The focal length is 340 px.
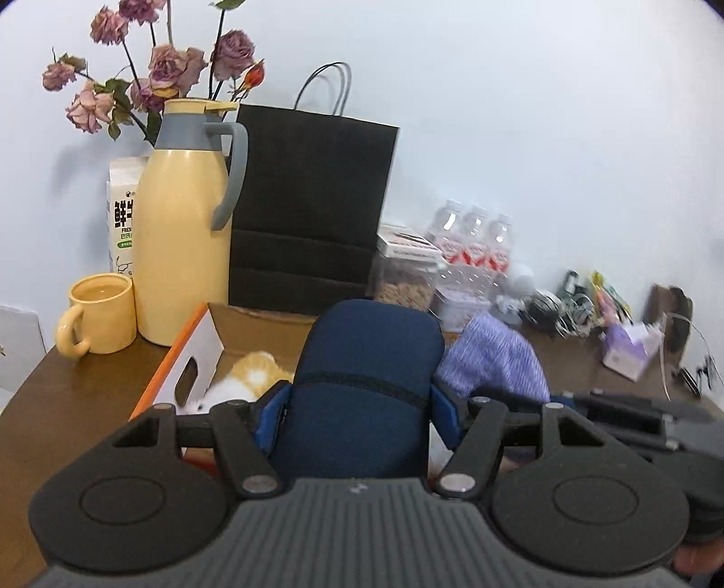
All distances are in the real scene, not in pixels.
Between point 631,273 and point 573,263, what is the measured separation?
30.6cm

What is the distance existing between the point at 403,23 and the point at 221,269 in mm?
561

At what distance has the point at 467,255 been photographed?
0.654m

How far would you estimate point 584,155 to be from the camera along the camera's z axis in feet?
2.131

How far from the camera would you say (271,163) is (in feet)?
1.568

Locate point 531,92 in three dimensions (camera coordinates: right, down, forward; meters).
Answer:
(0.374, -0.460, 0.571)

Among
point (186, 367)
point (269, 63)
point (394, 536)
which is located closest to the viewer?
point (394, 536)

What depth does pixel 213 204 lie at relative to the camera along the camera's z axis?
14.15 inches

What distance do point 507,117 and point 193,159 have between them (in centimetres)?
60.9

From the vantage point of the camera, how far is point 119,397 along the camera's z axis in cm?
29.1

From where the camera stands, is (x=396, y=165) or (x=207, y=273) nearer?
(x=207, y=273)

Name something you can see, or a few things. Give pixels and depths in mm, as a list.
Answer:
- plush toy (254, 371): 309 mm
- yellow mug (100, 317): 324 mm
- orange cardboard box (199, 344): 343 mm
- yellow thermos jug (181, 244): 354 mm
- dark blue zip case (367, 380): 131 mm
- black paper bag (312, 217): 519 mm

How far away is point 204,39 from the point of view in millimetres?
438

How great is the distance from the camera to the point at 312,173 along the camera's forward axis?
1.614 ft

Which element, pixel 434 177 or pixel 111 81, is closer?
pixel 111 81

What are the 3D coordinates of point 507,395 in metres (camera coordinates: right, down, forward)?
(0.074, 0.047, 0.156)

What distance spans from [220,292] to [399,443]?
37.0 cm

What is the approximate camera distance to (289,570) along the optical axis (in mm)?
36
